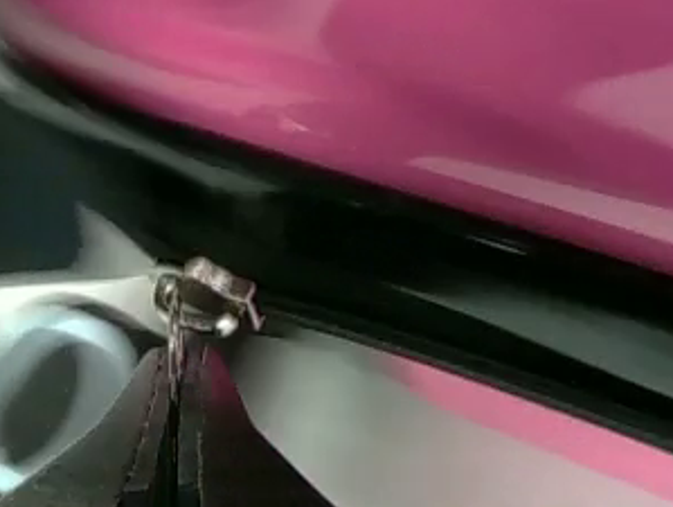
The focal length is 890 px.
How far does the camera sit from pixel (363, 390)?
I'd estimate 23.3 centimeters.

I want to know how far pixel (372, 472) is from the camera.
Looks like 22.5 centimeters.

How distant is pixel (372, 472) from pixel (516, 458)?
Around 3.5 centimeters.

